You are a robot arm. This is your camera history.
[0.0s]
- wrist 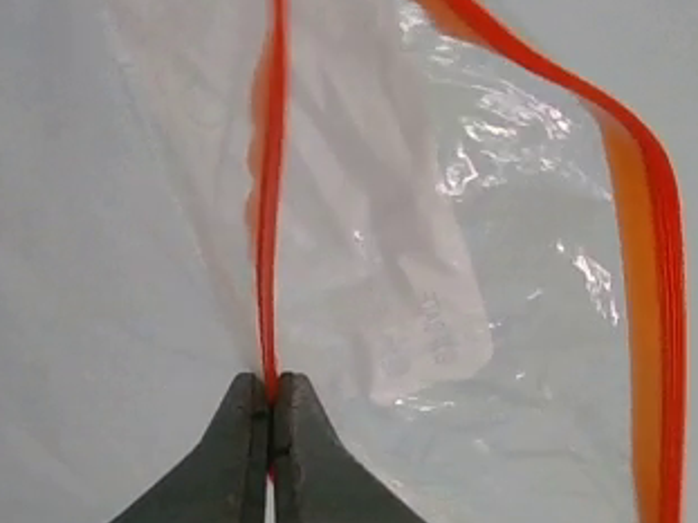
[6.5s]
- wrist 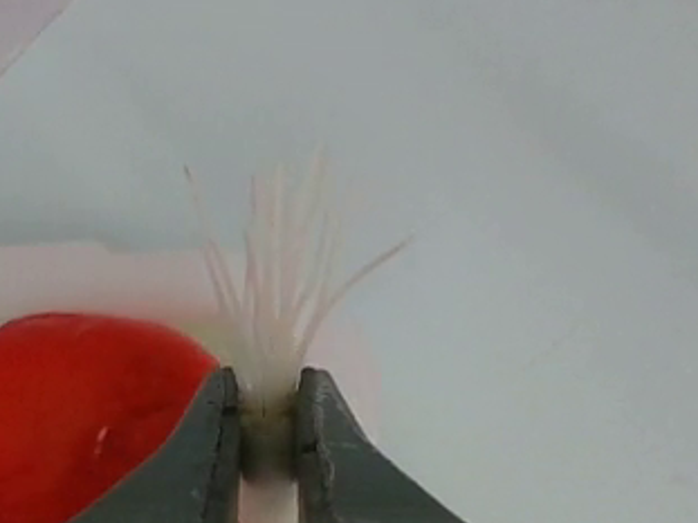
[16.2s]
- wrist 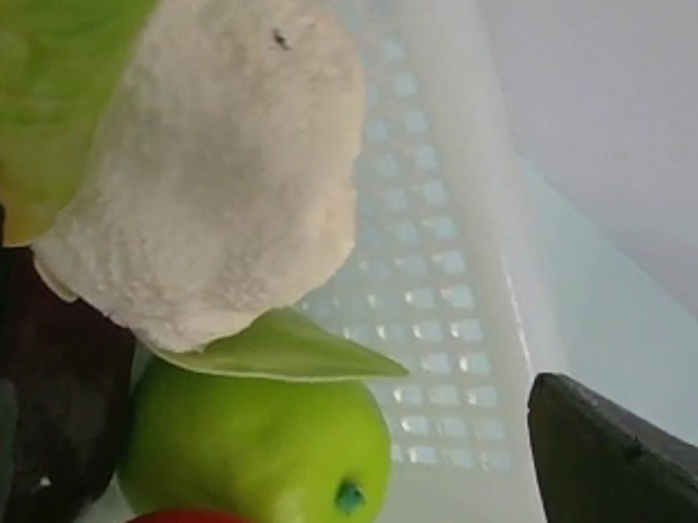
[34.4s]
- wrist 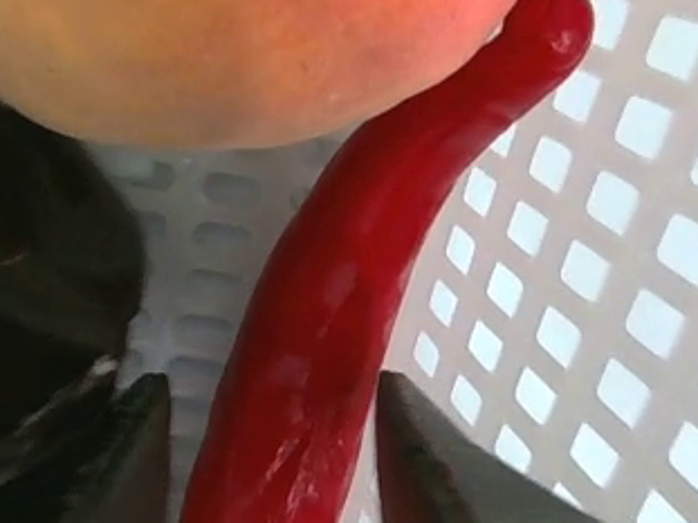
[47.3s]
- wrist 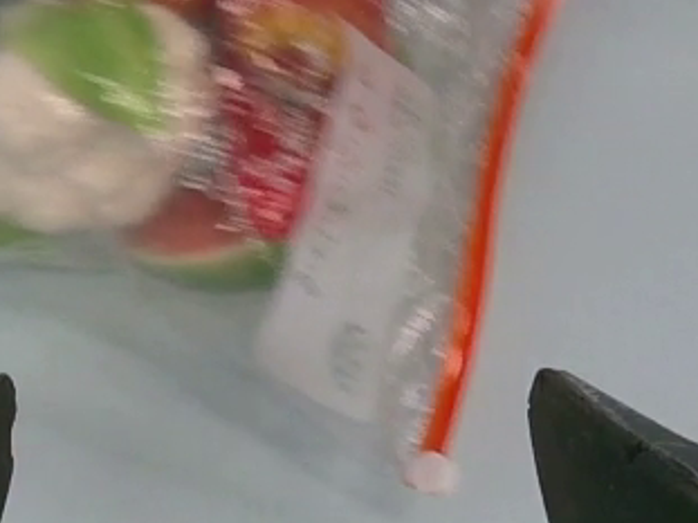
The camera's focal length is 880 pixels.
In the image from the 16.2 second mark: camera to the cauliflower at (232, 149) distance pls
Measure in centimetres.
17.5

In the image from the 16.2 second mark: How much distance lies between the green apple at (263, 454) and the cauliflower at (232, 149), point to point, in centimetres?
9.4

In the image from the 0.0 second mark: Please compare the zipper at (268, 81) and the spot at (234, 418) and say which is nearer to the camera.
spot at (234, 418)

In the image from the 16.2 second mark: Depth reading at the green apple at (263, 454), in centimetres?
23.3

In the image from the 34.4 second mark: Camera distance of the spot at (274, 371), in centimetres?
12.4

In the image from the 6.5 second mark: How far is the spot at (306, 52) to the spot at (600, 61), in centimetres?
9.4

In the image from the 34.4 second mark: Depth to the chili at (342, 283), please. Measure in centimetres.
12.1

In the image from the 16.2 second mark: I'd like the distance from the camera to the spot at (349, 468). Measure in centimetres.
24.5

